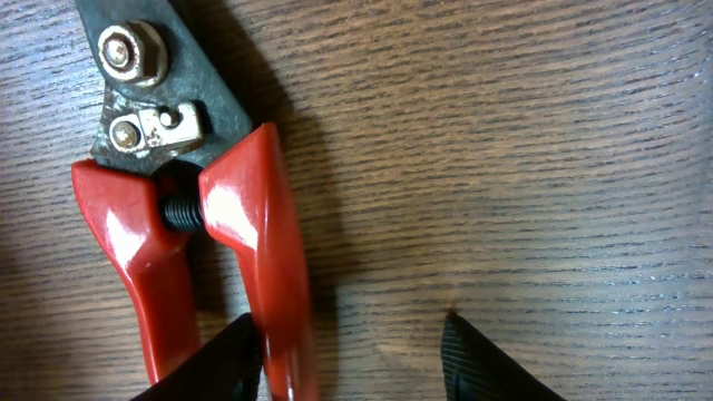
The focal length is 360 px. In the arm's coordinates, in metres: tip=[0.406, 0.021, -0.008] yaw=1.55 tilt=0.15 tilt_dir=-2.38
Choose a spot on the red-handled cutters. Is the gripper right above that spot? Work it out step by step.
Red-handled cutters: at (223, 223)
Where the gripper would land: (354, 322)
Gap right in the picture ≈ -0.027 m
Gap up in the picture ≈ 0.033 m
Picture right, in the arm's axes = (cos(yaw), sin(yaw)) = (cos(1.55), sin(1.55)) = (0.021, 1.000)
Picture up, in the arm's axes = (-sin(yaw), cos(yaw)) = (-1.000, 0.021)
Move = gap right · picture right + gap up · picture up = -0.027 · (0.021, 1.000) + 0.033 · (-1.000, 0.021) = (-0.034, -0.026) m
Target = tip + move = (0.406, 0.021) + (-0.034, -0.026) = (0.372, -0.005) m
Distance to move = √((-0.034)² + (-0.026)²) = 0.043 m
Lined up (within 0.02 m)? 0.043 ≥ 0.02, so no
